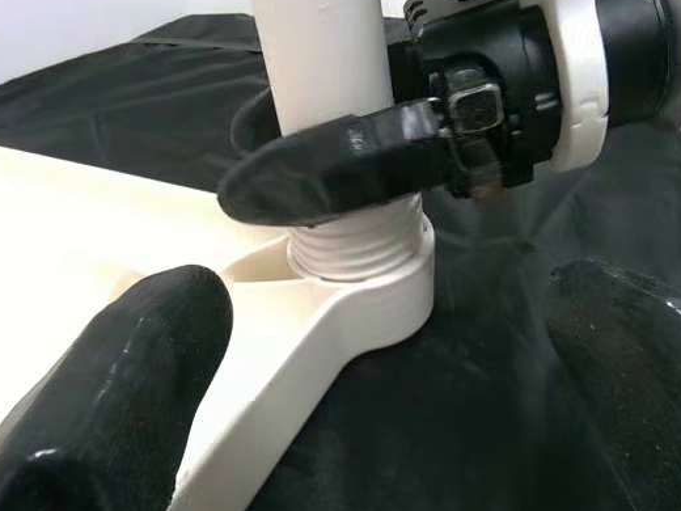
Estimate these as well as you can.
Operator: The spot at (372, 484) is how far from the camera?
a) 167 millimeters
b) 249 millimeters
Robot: a
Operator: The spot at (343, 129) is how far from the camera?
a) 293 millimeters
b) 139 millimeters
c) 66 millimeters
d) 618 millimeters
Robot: b
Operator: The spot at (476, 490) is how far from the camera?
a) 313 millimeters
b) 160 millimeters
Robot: b
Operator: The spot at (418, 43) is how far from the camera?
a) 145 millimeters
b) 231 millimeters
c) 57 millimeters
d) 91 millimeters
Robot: a
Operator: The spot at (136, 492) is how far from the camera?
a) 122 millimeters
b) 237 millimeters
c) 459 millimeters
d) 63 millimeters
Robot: d
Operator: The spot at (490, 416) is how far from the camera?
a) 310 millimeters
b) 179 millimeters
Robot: b
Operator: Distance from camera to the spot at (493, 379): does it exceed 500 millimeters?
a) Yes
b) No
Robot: b
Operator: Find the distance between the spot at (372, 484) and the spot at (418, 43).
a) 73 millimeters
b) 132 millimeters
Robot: b
